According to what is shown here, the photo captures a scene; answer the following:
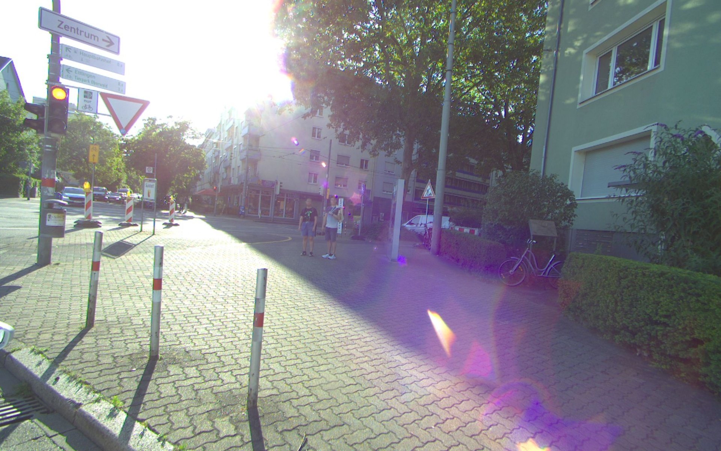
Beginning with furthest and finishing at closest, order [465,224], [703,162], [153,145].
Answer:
[153,145]
[465,224]
[703,162]

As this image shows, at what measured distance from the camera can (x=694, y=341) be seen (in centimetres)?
360

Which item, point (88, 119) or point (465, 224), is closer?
point (465, 224)

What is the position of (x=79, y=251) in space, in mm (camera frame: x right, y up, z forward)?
(-6352, -358, 8329)

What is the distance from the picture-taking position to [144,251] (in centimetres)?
909

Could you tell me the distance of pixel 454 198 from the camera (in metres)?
64.0

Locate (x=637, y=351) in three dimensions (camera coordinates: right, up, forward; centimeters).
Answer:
(343, -138, 461)

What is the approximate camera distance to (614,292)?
4.70 m

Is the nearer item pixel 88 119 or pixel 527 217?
pixel 527 217

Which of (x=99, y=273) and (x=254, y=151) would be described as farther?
(x=254, y=151)

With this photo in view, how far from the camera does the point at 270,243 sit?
532 inches

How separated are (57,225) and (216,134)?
68650 mm

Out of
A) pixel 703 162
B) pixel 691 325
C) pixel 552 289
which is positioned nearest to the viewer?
pixel 691 325

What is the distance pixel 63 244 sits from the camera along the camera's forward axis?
29.2 ft

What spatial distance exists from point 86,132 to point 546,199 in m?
80.2

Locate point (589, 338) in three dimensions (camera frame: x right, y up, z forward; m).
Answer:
(3.09, -1.34, 5.03)

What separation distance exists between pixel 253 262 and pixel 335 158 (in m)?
40.1

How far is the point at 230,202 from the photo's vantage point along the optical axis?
169 feet

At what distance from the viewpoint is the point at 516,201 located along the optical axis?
398 inches

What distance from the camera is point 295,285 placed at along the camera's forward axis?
22.3ft

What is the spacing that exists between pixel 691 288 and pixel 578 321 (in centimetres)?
228

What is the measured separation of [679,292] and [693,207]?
1.52 metres

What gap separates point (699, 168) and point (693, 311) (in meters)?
2.37
